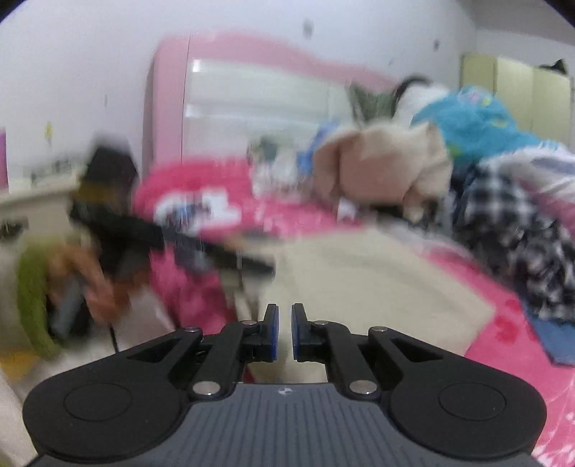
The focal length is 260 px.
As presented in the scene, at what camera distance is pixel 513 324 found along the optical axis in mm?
295

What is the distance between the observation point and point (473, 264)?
1.506ft

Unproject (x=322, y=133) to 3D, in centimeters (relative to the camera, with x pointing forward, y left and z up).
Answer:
(62.0, -8.5, 28.3)

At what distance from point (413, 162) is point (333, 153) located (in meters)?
0.177

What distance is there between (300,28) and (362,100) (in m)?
0.457

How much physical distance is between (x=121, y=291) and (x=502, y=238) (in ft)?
1.917

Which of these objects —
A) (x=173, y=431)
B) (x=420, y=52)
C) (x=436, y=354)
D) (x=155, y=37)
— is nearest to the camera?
(x=173, y=431)

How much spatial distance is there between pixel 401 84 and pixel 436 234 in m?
0.954

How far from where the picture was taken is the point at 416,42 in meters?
1.242

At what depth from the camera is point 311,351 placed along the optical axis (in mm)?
88

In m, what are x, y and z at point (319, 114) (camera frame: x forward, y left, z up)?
(1.074, -0.137, 0.587)

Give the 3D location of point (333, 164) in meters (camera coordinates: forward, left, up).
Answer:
(0.579, -0.102, 0.187)

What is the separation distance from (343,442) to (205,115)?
3.336ft

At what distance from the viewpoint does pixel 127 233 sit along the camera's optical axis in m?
0.186

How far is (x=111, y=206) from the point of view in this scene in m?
0.188

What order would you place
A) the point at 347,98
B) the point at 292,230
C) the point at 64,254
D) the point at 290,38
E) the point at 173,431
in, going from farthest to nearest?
the point at 347,98 > the point at 290,38 > the point at 292,230 > the point at 64,254 > the point at 173,431

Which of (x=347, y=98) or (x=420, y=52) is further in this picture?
(x=420, y=52)

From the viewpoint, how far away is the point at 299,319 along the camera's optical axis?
0.104m

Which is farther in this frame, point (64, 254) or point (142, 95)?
point (142, 95)

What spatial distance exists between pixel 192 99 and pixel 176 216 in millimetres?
592

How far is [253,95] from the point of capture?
0.916 meters

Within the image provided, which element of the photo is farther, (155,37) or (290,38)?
(290,38)

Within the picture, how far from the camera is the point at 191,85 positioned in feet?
2.606
